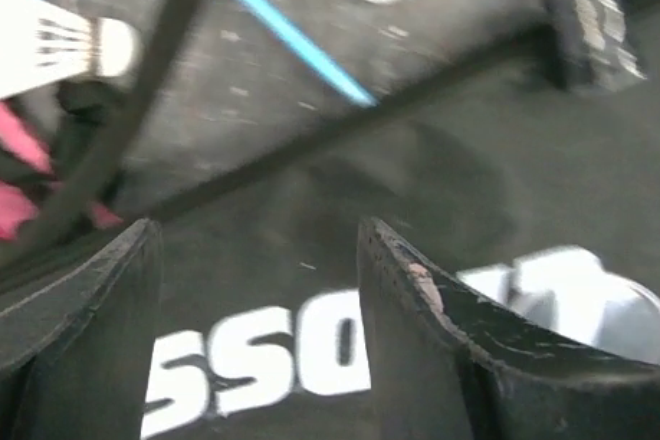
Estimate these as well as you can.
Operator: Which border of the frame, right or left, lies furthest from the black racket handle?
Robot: Left
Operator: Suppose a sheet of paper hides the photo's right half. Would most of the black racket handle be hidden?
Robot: Yes
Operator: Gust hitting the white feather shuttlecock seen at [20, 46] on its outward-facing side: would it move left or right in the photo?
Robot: Right
